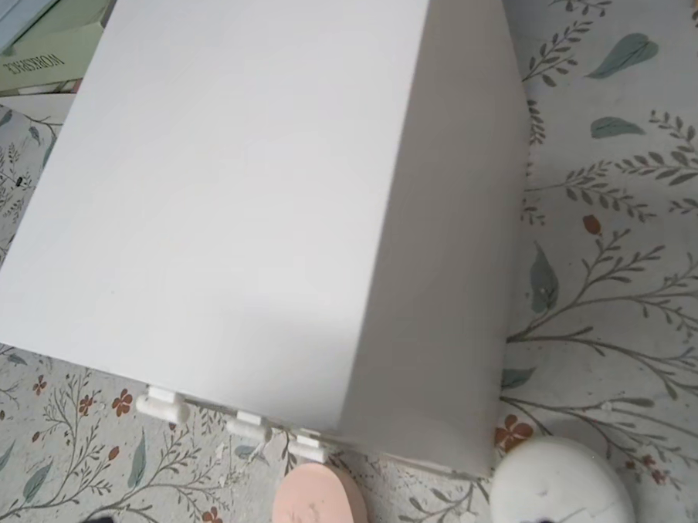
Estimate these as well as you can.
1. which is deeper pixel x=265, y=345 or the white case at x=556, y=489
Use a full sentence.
Comparing how far pixel x=265, y=345 and the white case at x=556, y=489 are from the camera, the farther is the white case at x=556, y=489.
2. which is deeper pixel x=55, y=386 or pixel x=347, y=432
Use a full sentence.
Comparing how far pixel x=55, y=386 and pixel x=347, y=432 are from the camera, the farther is pixel x=55, y=386.
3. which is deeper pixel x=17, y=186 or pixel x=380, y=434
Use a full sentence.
Comparing how far pixel x=17, y=186 and pixel x=380, y=434 are from the camera, the farther is pixel x=17, y=186.
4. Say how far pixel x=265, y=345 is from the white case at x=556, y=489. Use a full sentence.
The 3D distance between pixel x=265, y=345 and the white case at x=556, y=489 comes to 136 mm.
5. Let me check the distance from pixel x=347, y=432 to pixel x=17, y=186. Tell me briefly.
The straight-line distance between pixel x=347, y=432 and pixel x=17, y=186 is 513 mm.
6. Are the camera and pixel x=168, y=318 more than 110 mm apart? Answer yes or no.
yes
